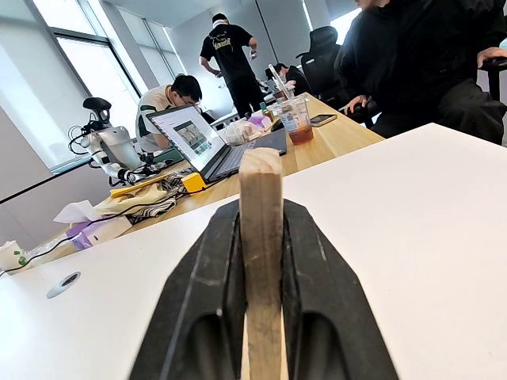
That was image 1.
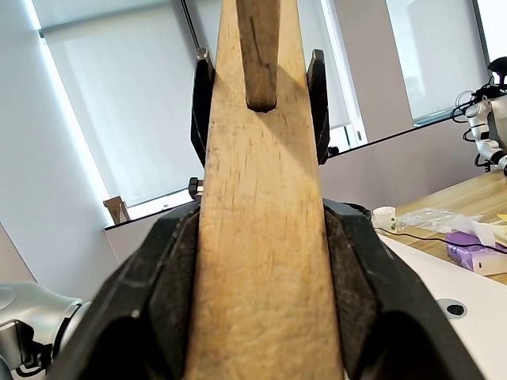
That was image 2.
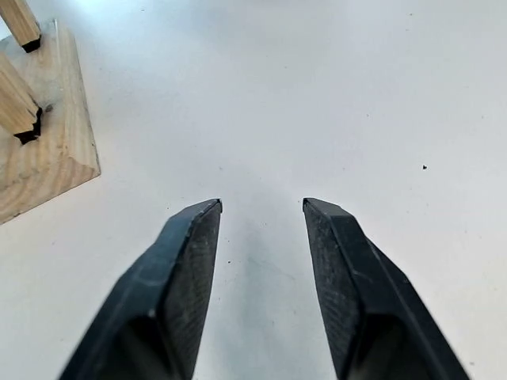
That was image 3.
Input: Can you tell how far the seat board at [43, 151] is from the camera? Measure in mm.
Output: about 175 mm
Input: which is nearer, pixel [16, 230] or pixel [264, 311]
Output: pixel [264, 311]
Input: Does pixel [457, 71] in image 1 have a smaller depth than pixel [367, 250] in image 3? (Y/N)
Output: N
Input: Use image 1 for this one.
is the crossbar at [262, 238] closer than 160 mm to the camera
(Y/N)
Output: Y
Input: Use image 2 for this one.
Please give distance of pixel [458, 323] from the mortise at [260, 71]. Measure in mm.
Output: about 563 mm
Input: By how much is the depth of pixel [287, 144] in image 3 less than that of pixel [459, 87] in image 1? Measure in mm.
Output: 745 mm
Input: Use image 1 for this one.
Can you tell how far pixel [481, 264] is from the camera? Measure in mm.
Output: about 172 mm
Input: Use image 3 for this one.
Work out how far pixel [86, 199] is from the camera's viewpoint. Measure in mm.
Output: about 172 mm
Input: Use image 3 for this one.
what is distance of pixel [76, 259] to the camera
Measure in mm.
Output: about 150 mm
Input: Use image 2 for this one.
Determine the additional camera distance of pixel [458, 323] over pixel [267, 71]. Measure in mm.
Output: about 345 mm
